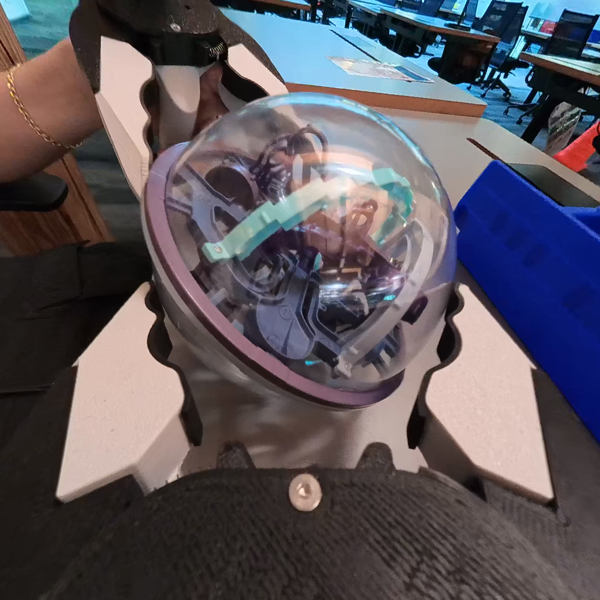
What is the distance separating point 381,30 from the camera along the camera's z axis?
3.59 m

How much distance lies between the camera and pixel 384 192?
109 mm

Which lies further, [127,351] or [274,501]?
[127,351]

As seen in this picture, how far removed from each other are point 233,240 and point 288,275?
23mm

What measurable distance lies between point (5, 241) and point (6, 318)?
64.6 cm

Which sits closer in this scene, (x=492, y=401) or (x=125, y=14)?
(x=492, y=401)

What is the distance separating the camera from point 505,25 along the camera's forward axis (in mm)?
2875

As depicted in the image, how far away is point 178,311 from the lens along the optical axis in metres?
0.10

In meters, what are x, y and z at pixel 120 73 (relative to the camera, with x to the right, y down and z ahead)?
(-0.098, -0.124, 0.154)

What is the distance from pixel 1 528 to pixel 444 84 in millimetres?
1165

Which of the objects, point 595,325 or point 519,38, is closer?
point 595,325

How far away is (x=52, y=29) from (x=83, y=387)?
565.7 cm

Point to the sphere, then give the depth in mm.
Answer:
(296,251), 102 mm

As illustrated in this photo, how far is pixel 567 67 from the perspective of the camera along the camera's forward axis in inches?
56.08

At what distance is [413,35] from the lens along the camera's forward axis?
8.716ft

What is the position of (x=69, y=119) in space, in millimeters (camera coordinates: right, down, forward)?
(-210, -165, 258)

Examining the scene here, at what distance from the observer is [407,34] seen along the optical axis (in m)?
2.74

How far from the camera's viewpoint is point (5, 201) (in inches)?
13.27
